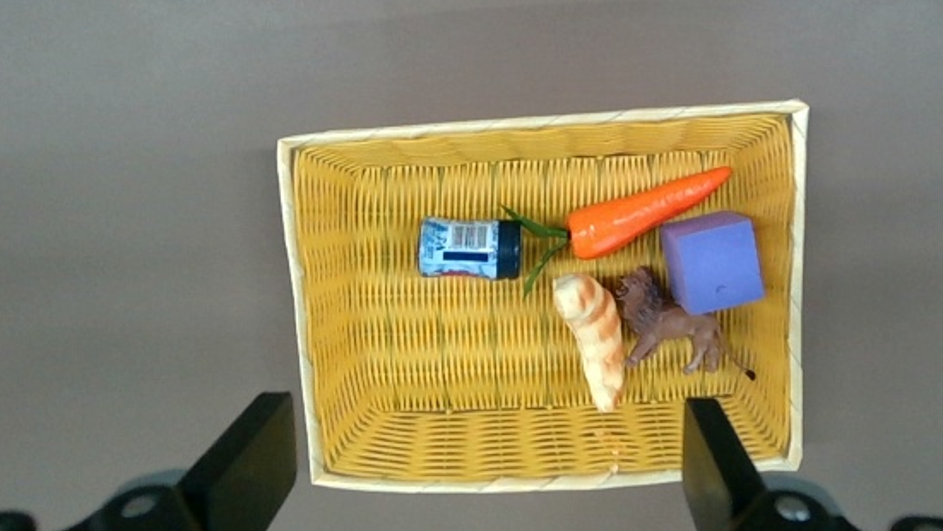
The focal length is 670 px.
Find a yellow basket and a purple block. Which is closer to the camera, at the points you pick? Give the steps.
Yellow basket: pixel (445, 382), depth: about 55.8 cm
Purple block: pixel (712, 261), depth: about 48.9 cm
Comparison: 48.9 < 55.8
Closer to the camera: purple block
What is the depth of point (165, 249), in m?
0.55
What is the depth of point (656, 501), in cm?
56.3
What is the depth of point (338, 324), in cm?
53.6
